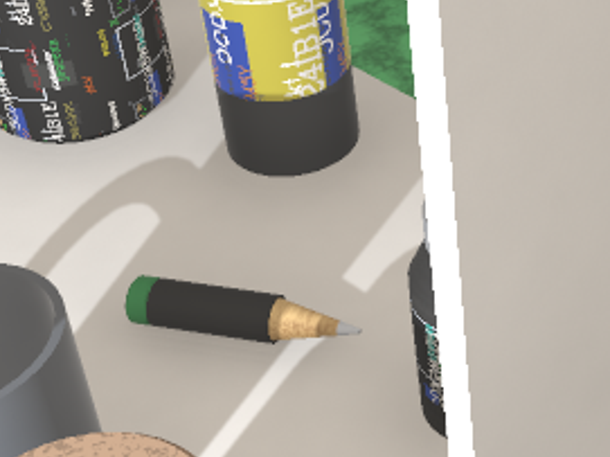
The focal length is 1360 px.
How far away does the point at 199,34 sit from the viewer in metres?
0.718

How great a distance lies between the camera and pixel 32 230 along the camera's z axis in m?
0.606

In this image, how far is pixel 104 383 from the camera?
20.77 inches

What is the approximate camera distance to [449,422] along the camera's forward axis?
0.980 feet
